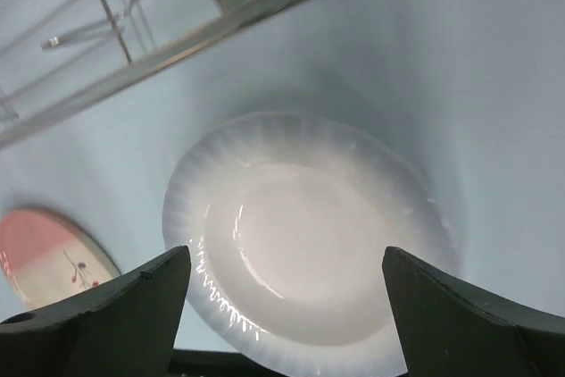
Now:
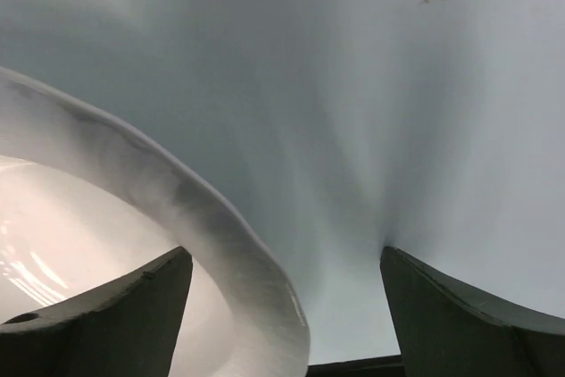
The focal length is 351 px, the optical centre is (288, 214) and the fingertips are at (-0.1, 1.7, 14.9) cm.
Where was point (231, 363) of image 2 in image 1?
[383, 332]
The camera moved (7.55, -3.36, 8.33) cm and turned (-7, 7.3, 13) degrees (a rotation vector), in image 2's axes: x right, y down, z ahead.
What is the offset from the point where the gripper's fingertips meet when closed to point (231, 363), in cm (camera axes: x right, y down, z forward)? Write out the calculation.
In image 1: (383, 332)
Lens distortion: small
Corrected for the turn = (383, 332) rotated by (7, -7.3, -13) degrees = (352, 266)
Parallax in x = 352 - 231 = 121 px
Pixels from centre = 352 - 288 = 64 px
Depth = (focal length * move right - pixels from centre * move ahead) / parallax = (351 * 7.55 - 64 * 8.33) / 121 = (2650.05 - 533.12) / 121 = 2116.93 / 121 = 17.5 cm
Right of the camera = (x - centre x) * depth / focal length = (231 - 288) * 17.5 / 351 = -2.8 cm
Down from the camera = (y - centre y) * depth / focal length = (363 - 214) * 17.5 / 351 = 7.4 cm
Offset = (right, down, depth) - fingertips = (-2.8, 7.4, 17.5) - (-0.1, 1.7, 14.9) = (-2.7, 5.7, 2.6) cm
Between the fingers? no
